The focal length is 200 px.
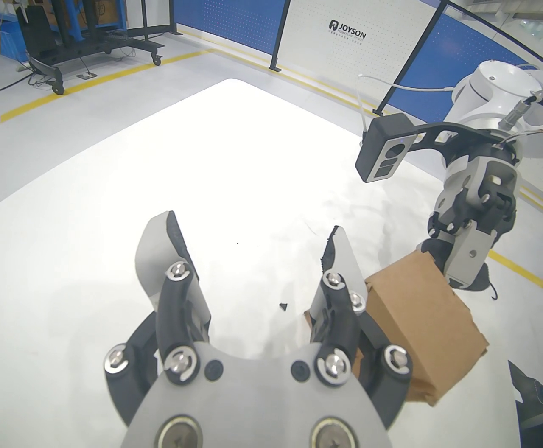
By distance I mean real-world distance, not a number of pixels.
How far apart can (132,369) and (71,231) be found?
0.583ft

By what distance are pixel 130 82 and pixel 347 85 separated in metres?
2.370

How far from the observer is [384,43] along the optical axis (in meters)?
1.980

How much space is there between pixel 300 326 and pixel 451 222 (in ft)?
0.567

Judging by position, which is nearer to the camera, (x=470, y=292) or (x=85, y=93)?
(x=470, y=292)

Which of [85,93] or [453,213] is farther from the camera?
[85,93]

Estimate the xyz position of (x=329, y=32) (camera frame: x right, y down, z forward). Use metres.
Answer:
(0.772, -2.152, 2.105)

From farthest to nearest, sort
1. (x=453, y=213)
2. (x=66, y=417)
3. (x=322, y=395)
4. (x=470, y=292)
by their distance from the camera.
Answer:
(x=470, y=292), (x=453, y=213), (x=66, y=417), (x=322, y=395)

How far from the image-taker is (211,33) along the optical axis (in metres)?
2.540

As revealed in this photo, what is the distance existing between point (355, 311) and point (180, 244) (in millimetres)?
80

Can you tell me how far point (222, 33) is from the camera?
2.499m

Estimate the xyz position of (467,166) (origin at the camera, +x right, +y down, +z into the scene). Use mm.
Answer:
(201, -60, 182)

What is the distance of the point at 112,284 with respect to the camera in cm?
16.3

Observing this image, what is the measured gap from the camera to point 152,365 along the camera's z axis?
7.6 cm

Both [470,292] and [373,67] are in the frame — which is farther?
[373,67]

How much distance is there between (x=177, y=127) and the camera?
12.27 inches

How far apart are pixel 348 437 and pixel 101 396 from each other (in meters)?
0.156

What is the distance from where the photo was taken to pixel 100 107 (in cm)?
129.5

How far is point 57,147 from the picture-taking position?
1012 mm

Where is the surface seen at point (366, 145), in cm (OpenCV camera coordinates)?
(10.9, -8.4, 20.3)

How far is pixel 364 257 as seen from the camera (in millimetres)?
255

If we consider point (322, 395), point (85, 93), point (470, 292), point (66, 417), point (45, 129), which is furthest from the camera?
point (85, 93)

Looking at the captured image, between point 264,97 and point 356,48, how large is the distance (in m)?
2.596
